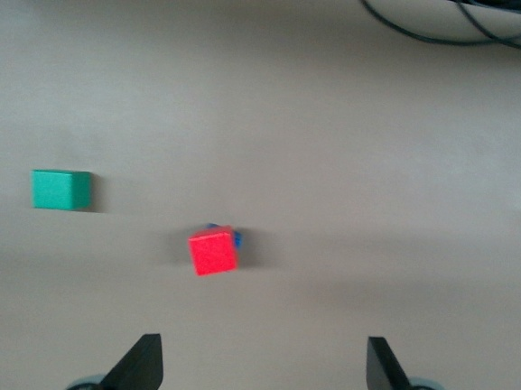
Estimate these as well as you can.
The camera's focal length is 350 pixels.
Q: how far are the fingertips from the red block (inches)? Reply in plain English.
Right now, the red block is 10.9 inches from the gripper tips.

